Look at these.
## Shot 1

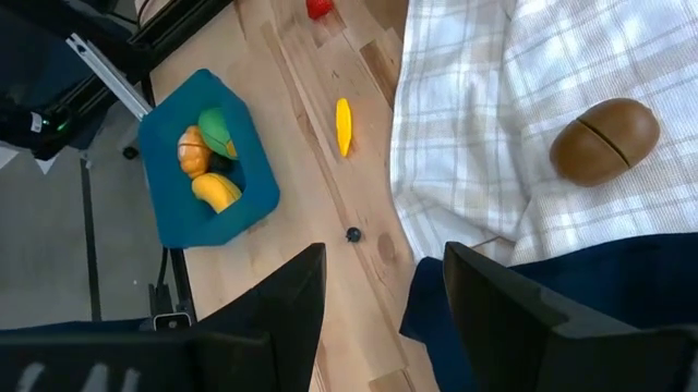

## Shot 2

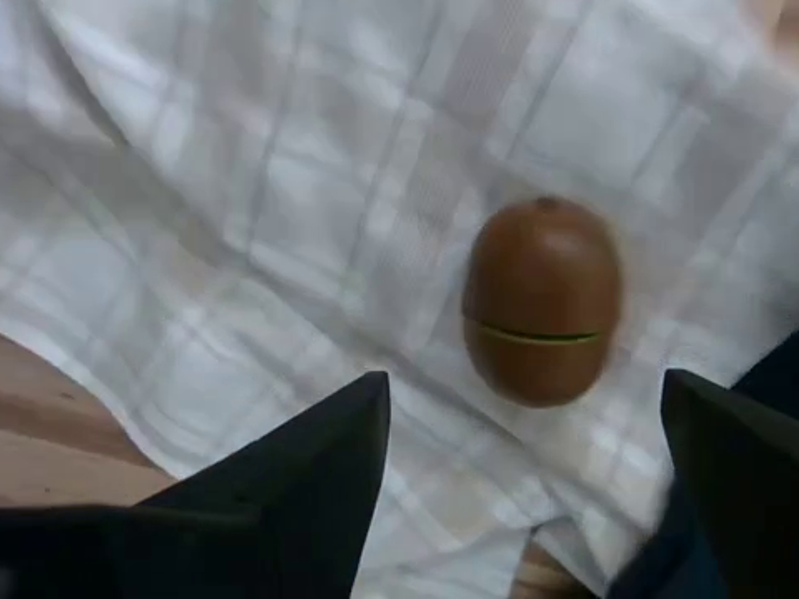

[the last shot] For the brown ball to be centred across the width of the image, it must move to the left.
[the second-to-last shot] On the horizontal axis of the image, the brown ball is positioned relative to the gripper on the right.
